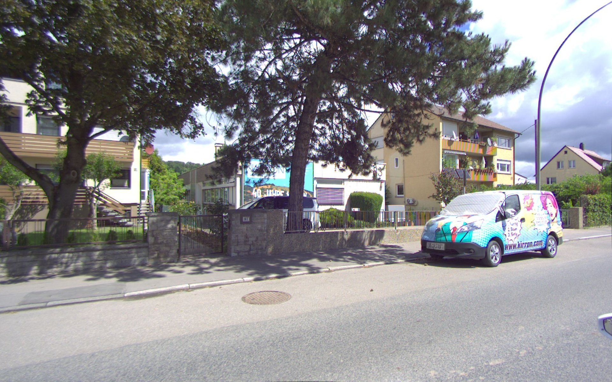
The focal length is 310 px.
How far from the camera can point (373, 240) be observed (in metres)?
10.5

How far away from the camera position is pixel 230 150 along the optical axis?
37.4ft

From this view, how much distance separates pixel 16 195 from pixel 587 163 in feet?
241

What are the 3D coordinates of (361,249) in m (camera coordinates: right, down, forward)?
(1.54, 1.57, 9.13)

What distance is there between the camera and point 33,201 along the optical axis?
635 inches

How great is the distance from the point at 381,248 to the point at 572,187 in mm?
22258

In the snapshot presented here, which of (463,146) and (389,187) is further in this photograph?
(389,187)

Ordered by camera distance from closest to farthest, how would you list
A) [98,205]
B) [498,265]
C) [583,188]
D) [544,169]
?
[498,265]
[98,205]
[583,188]
[544,169]

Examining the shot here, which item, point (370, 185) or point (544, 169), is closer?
point (370, 185)

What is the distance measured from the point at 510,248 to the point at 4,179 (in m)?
20.3

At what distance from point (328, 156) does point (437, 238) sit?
7399mm

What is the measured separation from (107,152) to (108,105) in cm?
938

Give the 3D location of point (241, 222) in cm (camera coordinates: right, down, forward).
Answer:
(-174, 73, 813)

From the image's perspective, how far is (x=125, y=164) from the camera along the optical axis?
19248 mm

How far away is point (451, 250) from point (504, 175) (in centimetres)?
3484

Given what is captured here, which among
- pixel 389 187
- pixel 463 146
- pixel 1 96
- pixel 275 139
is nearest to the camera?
pixel 1 96

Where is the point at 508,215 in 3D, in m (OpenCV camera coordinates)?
(5.08, 0.53, 7.98)

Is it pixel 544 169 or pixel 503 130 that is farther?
pixel 544 169

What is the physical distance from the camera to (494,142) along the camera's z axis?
35.5 metres

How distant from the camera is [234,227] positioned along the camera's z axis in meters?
8.01

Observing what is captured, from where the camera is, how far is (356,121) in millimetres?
11581

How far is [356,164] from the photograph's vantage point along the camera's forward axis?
47.5 feet

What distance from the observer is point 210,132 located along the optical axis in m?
10.2
